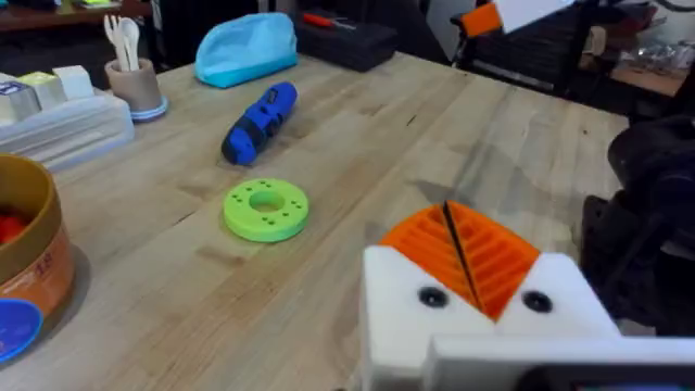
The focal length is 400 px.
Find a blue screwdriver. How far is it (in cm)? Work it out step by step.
Location: (261, 120)
Opposite edges: (246, 110), (275, 134)
Span in pixels = √((275 - 246)² + (134 - 110)²) = 38 px
True span ≈ 5.1 cm
Distance = focal length × true span / span in pixels = 400 × 5.1 / 38 = 53.7 cm
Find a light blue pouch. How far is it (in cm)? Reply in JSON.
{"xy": [249, 49], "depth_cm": 69.5}
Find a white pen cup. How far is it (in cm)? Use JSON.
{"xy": [137, 80], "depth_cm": 52.5}
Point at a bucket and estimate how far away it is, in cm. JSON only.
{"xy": [26, 255], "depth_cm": 24.6}
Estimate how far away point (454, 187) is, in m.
0.520
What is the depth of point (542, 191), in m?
0.539
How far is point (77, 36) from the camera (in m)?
2.779
